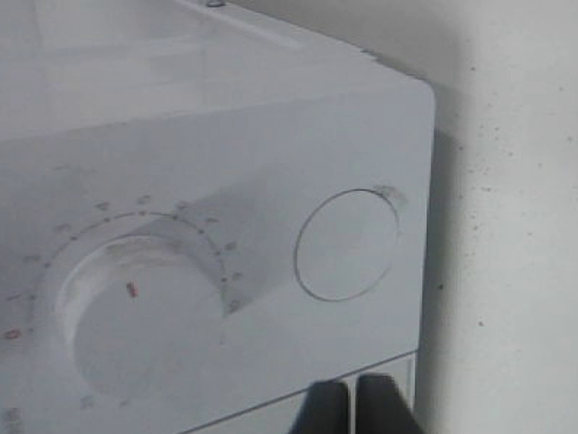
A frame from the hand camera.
**Question:** which one closer to camera, the surface at (128, 143) or the surface at (361, 309)? Return JSON.
**Answer:** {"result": "surface at (128, 143)"}

**Question:** At what distance from the camera does the surface at (125, 190) appear, in cm? Return JSON.
**Answer:** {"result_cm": 17.3}

**Question:** How distant is the surface at (210, 123) from the surface at (195, 277), in cm? Return JSON.
**Answer:** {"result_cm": 3.7}

**Question:** How far away from the viewer does the surface at (102, 363) sit, in cm? Return JSON.
**Answer:** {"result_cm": 17.1}

**Question:** What is the true 3D distance from the surface at (128, 143) to the surface at (125, 190), in cm? Return JSON.
**Answer:** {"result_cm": 1.1}

**Question:** If I'm looking through this camera, how far away is the surface at (179, 259), in cm? Return JSON.
**Answer:** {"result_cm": 17.4}

